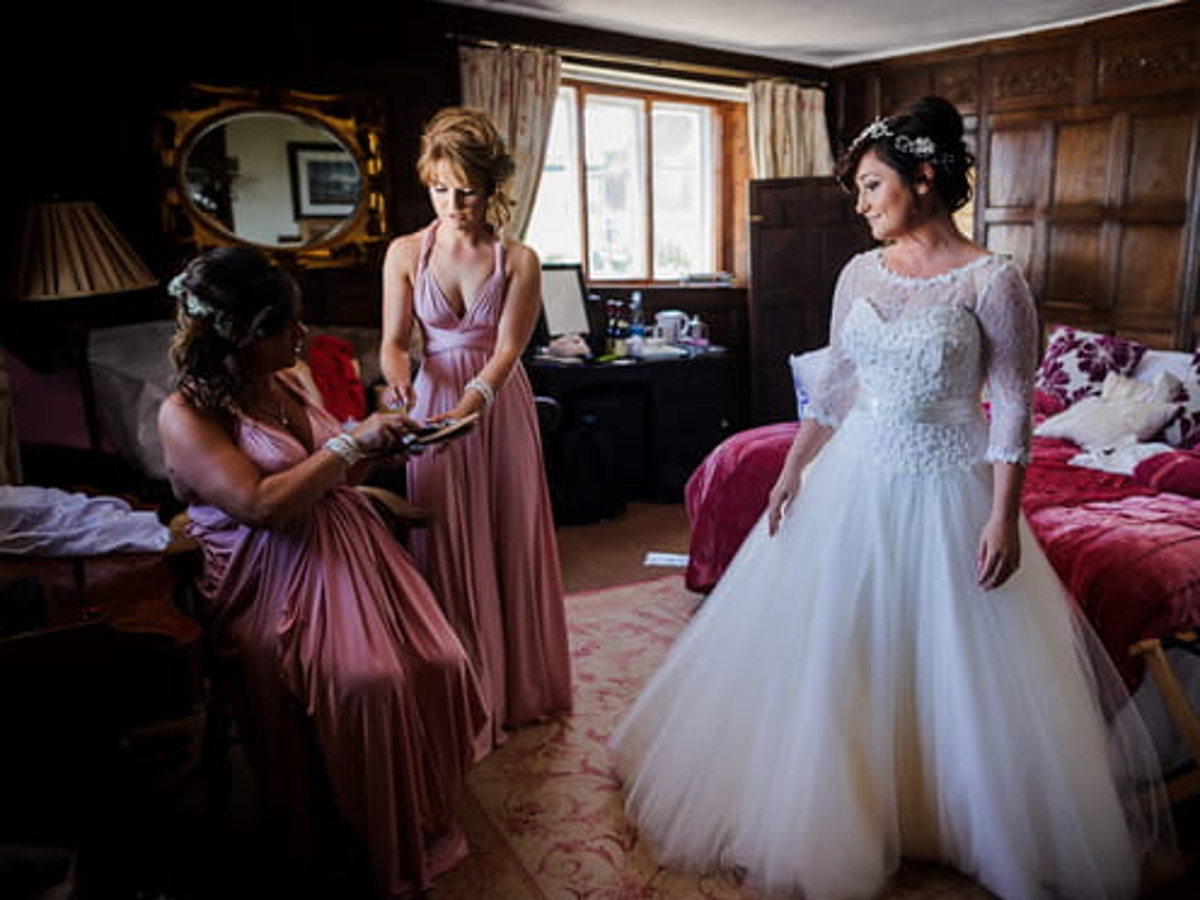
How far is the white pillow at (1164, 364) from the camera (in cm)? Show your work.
Edge pixels: (1136, 367), (1192, 370)
Actual size ≈ 26.3 cm
Size in pixels = √((1192 - 1136)² + (370 - 367)²) = 56 px
Focal length ≈ 910 px
Depth = focal length × actual size / size in pixels = 910 × 26.3 / 56 = 427.4 cm
